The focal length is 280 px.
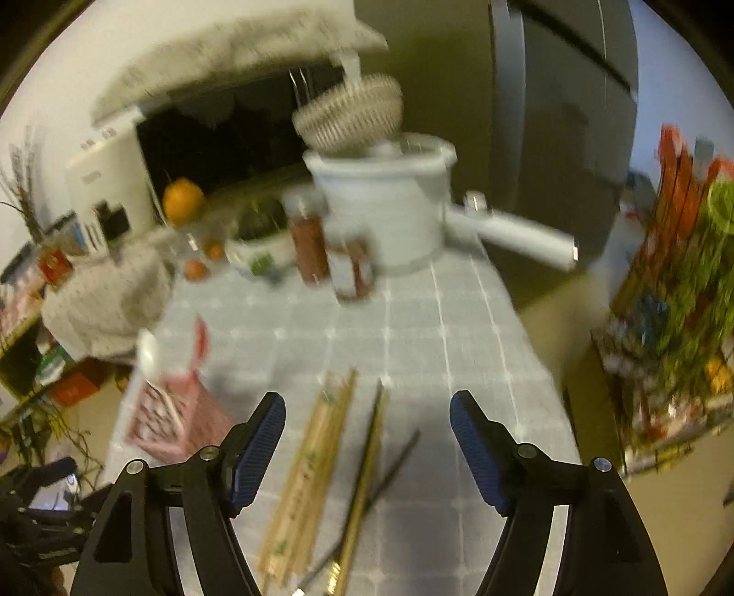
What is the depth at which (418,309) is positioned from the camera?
15.22 inches

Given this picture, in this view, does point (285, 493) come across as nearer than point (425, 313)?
Yes

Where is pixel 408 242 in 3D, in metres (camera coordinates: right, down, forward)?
(0.058, -0.117, 0.401)

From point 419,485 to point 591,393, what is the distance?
17.65 inches

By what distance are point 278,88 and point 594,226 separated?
1016mm

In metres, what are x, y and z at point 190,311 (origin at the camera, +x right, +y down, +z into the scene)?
(-0.310, -0.019, 0.421)

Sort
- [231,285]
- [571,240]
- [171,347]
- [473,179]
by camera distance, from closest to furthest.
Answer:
[571,240], [171,347], [231,285], [473,179]

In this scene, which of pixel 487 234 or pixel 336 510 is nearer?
pixel 336 510

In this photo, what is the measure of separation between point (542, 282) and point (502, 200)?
16.64 inches

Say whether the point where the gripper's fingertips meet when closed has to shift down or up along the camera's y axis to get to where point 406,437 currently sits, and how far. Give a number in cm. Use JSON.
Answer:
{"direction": "down", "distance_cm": 7.9}

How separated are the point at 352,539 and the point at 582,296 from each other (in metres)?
1.056

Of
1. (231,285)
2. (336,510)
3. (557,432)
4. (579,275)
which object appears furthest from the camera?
(579,275)

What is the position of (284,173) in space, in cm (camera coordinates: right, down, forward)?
(-18.3, -32.0, 52.9)

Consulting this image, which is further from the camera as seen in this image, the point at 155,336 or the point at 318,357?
the point at 155,336

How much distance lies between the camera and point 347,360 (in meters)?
0.339

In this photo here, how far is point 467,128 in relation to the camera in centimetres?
44.9

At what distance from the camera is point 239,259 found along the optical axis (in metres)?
0.432

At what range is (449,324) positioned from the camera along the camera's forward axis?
1.188 feet

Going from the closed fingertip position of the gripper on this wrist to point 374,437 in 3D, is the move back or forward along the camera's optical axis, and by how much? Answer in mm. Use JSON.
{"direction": "forward", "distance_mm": 135}

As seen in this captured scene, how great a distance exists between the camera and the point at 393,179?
32.1 cm

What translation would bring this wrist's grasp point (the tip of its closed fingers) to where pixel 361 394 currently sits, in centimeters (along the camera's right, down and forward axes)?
(-0.9, 4.3, 17.5)

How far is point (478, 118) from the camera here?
40.9cm

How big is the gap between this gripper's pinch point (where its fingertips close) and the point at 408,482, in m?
0.157

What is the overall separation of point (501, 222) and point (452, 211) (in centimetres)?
7.3

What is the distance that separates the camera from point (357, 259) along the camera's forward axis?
0.348m

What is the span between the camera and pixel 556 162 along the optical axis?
0.425 m

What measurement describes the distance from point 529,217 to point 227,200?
64.2 cm
